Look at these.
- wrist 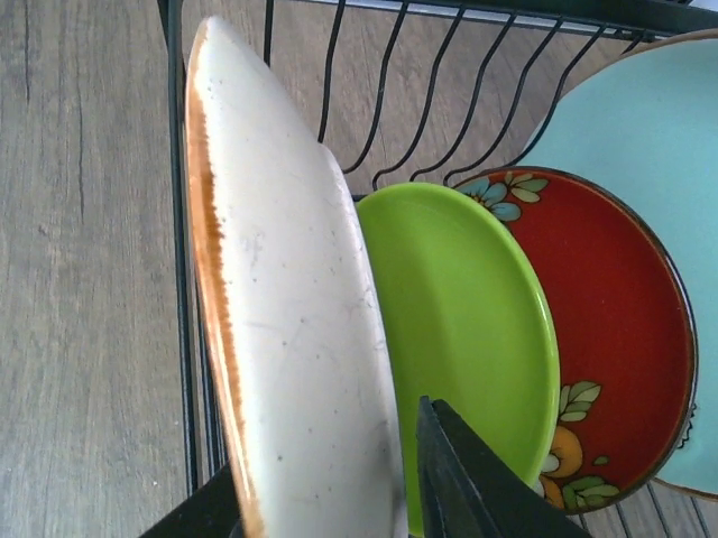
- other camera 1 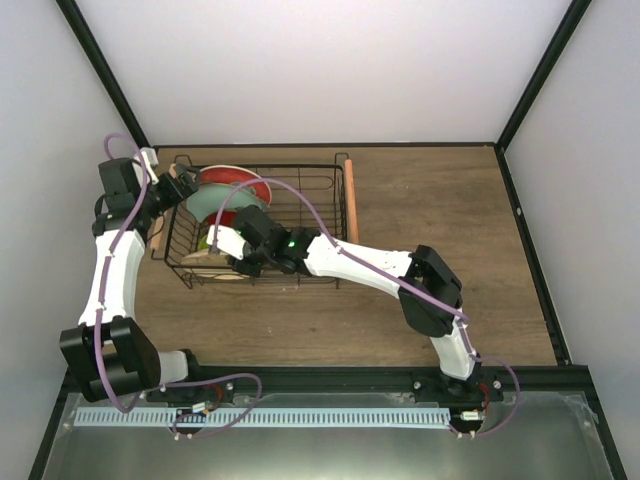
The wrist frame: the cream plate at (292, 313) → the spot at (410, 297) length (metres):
0.139
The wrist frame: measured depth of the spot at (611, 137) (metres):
0.218
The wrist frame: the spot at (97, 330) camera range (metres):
0.231
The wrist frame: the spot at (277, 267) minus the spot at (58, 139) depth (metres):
-0.195
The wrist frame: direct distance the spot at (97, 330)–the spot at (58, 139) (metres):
0.123
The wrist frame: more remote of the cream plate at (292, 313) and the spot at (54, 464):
spot at (54, 464)
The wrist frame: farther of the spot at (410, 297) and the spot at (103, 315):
spot at (103, 315)
